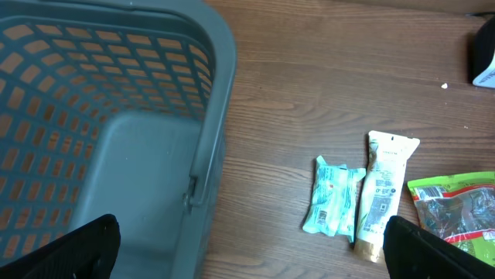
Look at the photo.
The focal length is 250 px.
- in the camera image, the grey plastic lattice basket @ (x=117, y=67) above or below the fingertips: Above
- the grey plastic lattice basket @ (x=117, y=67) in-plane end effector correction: Left 0.17 metres; up 0.02 metres
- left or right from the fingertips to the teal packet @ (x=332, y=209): Right
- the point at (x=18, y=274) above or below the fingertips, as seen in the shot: Below
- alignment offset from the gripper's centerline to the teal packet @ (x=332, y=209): Right 0.14 metres; down 0.20 metres
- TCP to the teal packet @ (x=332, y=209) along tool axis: 0.24 metres
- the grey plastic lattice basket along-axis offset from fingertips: 0.26 metres
